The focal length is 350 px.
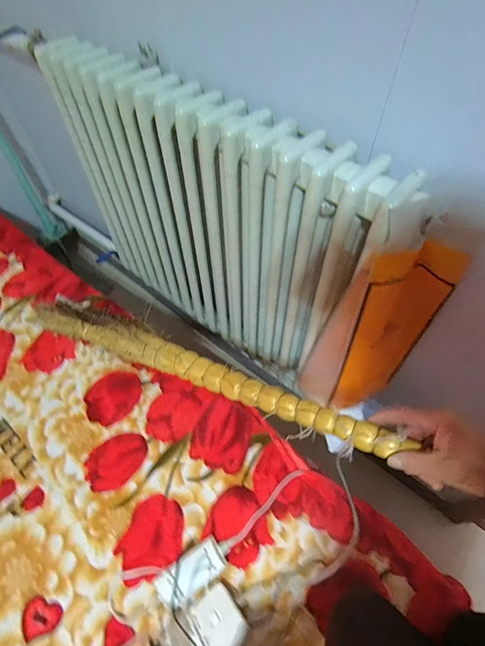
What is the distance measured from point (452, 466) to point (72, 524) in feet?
2.30

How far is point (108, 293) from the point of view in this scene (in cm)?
168.1

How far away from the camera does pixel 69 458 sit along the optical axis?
77.3cm

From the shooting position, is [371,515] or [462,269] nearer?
[462,269]

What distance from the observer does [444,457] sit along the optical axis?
0.37m

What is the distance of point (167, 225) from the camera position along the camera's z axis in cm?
81.8

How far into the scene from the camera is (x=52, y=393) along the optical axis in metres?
0.85

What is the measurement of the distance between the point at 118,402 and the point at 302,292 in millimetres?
489

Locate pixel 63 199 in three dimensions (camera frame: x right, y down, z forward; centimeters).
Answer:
(-78.7, -54.1, 154.8)

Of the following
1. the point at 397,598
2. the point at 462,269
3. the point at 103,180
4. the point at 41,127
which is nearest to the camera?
the point at 462,269

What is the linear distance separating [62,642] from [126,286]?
4.134 feet

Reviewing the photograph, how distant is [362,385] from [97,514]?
592mm

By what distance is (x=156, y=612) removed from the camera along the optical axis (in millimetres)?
633

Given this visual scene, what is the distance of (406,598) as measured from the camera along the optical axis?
2.030 feet

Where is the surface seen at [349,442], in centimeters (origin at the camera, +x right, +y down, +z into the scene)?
(13.2, 14.7, 43.1)

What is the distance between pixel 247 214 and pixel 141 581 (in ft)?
2.32

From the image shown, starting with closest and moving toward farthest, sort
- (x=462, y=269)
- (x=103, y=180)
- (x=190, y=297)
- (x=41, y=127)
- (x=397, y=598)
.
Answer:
1. (x=462, y=269)
2. (x=397, y=598)
3. (x=103, y=180)
4. (x=190, y=297)
5. (x=41, y=127)

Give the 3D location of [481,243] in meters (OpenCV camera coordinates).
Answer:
(0.313, -0.104, 0.461)

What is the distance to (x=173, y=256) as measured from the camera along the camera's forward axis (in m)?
0.91

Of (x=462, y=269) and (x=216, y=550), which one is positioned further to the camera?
(x=216, y=550)

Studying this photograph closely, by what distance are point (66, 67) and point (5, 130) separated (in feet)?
2.76

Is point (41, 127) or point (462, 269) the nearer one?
point (462, 269)

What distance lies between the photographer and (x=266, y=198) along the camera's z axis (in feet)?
1.88
